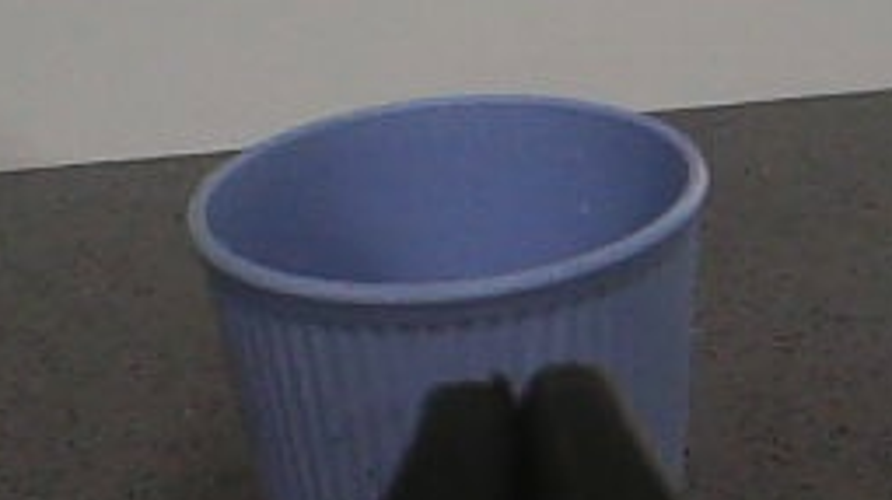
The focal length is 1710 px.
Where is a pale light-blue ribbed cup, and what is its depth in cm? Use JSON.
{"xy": [449, 316], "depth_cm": 23.4}
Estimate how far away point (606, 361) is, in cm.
24.1
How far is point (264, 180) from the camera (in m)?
0.293
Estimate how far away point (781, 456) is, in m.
0.381
